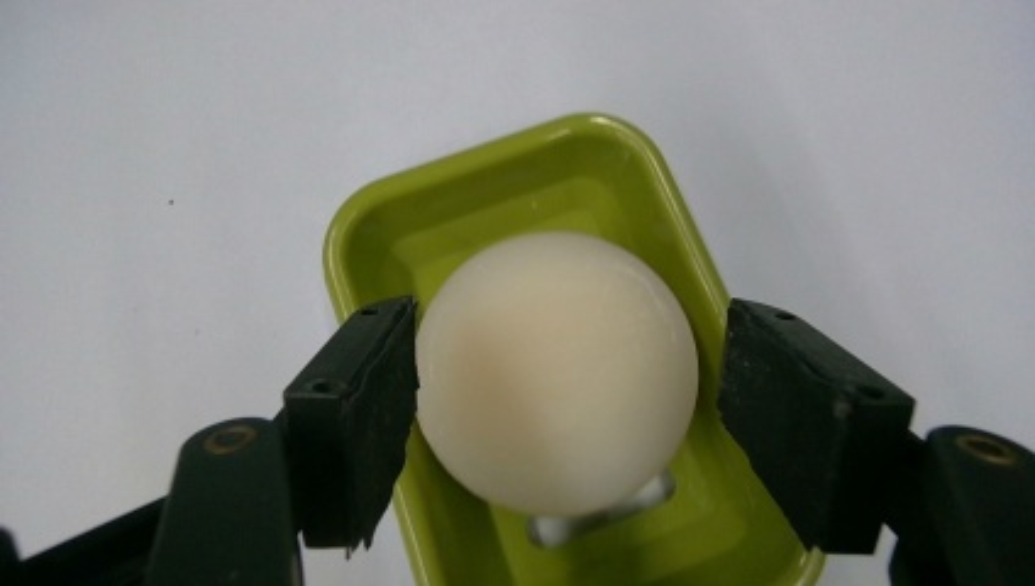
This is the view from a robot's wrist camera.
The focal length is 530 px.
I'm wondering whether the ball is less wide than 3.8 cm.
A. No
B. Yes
A
